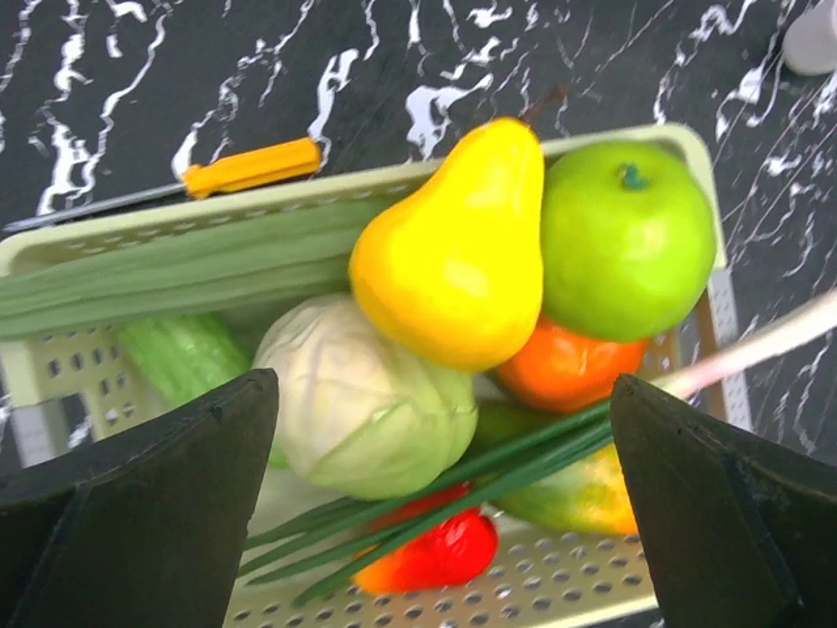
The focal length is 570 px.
The approach-axis offset between the TCP and the green apple at 628,216 is 7.5cm.
Compared with the jaws, the green apple at 628,216 is off to the right.
